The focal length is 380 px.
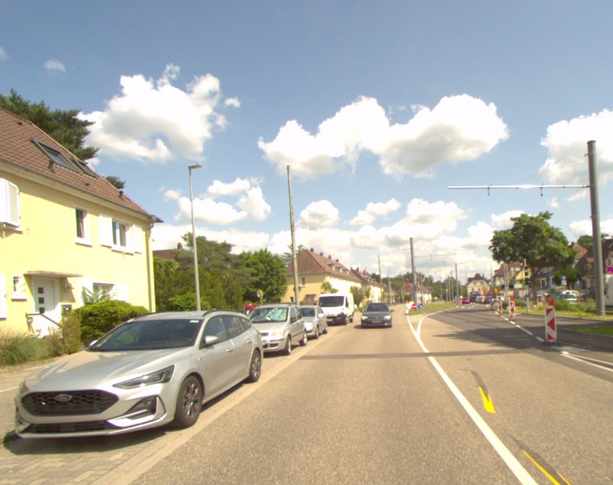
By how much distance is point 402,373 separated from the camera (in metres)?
8.17

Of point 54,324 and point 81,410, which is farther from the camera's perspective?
point 54,324

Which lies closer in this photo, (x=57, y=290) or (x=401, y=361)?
(x=401, y=361)

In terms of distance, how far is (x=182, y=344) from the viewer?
7.64 meters

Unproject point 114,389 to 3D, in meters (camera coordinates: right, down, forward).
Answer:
(-2.02, 1.61, 4.34)

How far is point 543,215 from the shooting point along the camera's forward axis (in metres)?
36.6

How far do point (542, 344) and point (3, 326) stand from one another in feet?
57.1

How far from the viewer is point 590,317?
751 inches

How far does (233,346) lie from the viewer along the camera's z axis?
6748 millimetres

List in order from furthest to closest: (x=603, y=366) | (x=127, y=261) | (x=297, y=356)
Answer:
1. (x=127, y=261)
2. (x=297, y=356)
3. (x=603, y=366)

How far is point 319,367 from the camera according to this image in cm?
953

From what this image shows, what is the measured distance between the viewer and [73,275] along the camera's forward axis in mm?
16326

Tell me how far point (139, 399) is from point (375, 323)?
17041 millimetres

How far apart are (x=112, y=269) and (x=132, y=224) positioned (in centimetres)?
269

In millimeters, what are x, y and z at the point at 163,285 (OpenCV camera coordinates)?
(-7926, 2674, 23664)

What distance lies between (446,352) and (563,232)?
34.3m

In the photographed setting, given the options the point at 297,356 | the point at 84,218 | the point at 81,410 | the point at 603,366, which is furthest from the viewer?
the point at 84,218

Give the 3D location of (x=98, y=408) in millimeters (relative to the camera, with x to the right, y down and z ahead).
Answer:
(-2108, 1747, 4169)

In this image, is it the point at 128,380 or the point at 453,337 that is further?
the point at 453,337

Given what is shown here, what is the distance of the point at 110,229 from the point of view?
18626 mm

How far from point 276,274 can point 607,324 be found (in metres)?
46.7

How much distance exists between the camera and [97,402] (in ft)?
13.7

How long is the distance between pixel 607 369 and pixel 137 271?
1956cm
